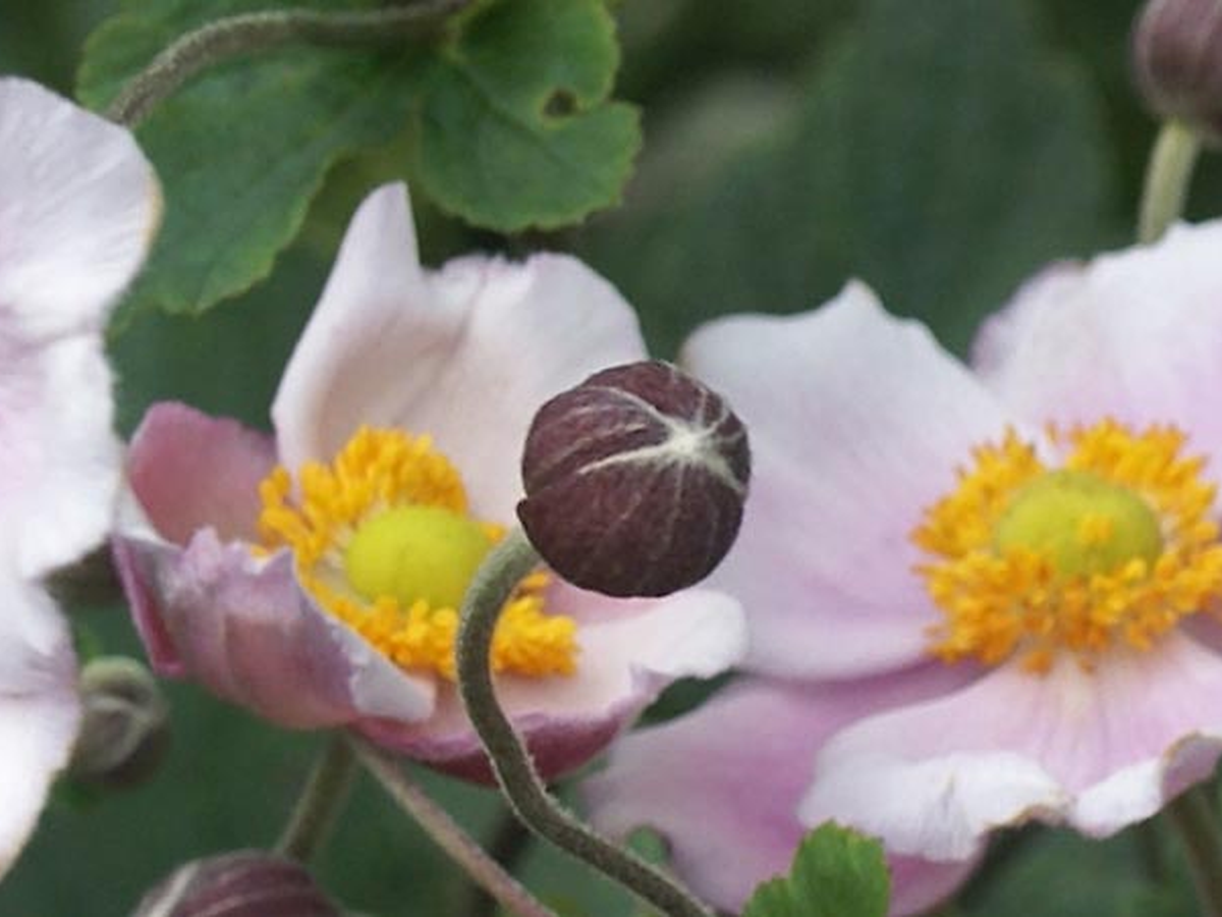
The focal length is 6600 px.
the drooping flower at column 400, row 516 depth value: 36.6 cm
